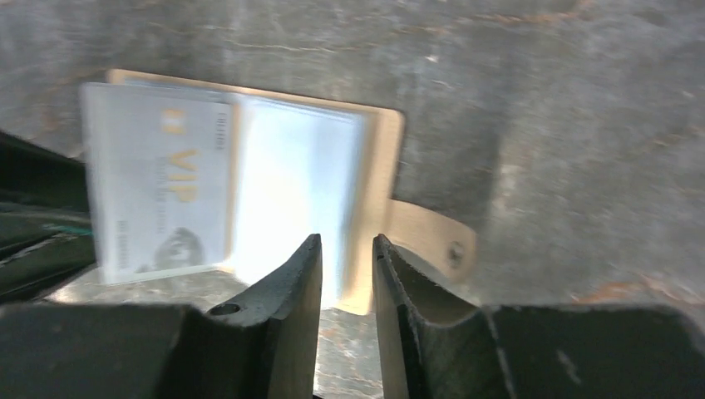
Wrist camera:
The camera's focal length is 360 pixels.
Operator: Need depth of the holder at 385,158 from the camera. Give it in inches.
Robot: The camera is 6.4 in from the holder at 385,158.
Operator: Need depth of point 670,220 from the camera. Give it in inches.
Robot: The camera is 5.5 in from point 670,220.
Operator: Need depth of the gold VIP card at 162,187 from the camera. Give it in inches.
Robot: The camera is 6.6 in from the gold VIP card at 162,187.
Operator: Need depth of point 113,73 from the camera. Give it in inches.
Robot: The camera is 7.9 in from point 113,73.
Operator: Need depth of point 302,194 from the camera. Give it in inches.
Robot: The camera is 6.9 in from point 302,194.
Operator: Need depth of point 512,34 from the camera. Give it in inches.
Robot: The camera is 5.5 in from point 512,34.
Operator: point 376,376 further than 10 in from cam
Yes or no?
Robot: no
